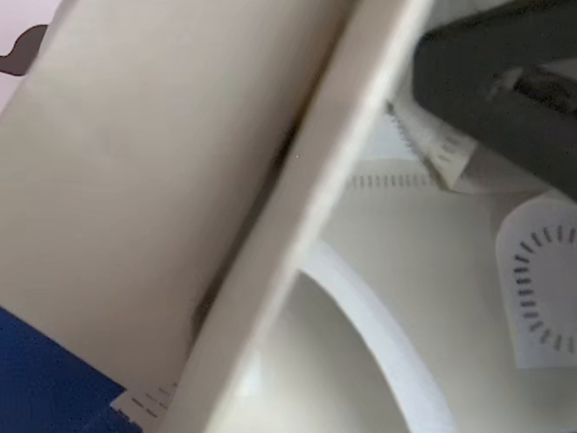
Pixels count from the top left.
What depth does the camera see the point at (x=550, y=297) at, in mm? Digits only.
138

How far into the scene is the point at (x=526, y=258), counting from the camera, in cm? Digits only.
13.5

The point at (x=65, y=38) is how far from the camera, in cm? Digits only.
6.9

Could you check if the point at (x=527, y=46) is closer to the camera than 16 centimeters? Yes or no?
Yes

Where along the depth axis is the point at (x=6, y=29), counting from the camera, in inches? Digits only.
15.7

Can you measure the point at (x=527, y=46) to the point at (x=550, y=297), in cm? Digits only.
4.9

